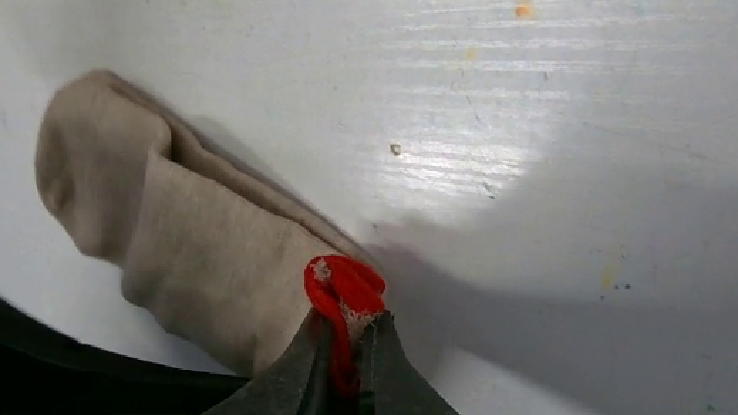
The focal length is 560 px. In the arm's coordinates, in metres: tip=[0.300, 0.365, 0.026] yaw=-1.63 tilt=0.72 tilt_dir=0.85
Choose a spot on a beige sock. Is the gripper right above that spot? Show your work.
Beige sock: at (214, 248)
Where the gripper would land: (378, 302)
Offset right in the picture ≈ -0.055 m
Offset up in the picture ≈ 0.007 m
Picture right, in the arm's axes = (cos(yaw), sin(yaw)) = (cos(-1.63), sin(-1.63)) = (-0.059, -0.998)
Picture up, in the arm's axes = (-sin(yaw), cos(yaw)) = (0.998, -0.059)
Move = offset right × picture right + offset up × picture up = -0.055 × (-0.059, -0.998) + 0.007 × (0.998, -0.059) = (0.010, 0.054) m
Target = tip + move = (0.300, 0.365) + (0.010, 0.054) = (0.310, 0.419) m
Length of the move = √(0.010² + 0.054²) = 0.055 m
Lined up (within 0.02 m)? 0.055 ≥ 0.02, so no
